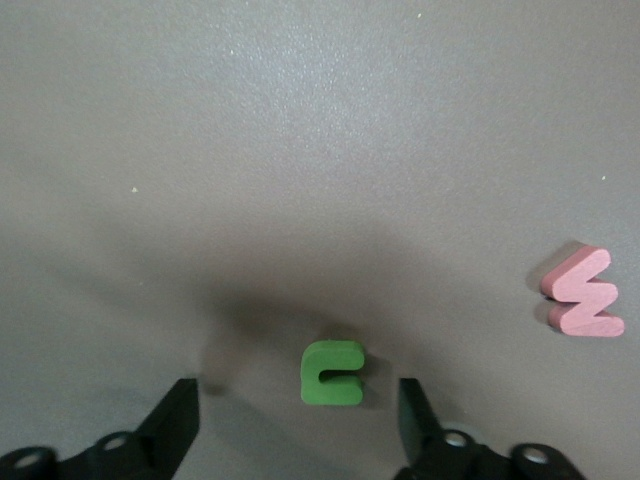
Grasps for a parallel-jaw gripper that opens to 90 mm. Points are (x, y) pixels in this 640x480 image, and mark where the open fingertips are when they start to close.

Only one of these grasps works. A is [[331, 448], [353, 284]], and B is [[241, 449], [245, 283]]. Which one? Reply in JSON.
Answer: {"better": "A", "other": "misses"}

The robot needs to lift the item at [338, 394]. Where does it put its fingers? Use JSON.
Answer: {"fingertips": [[273, 367], [390, 371]]}

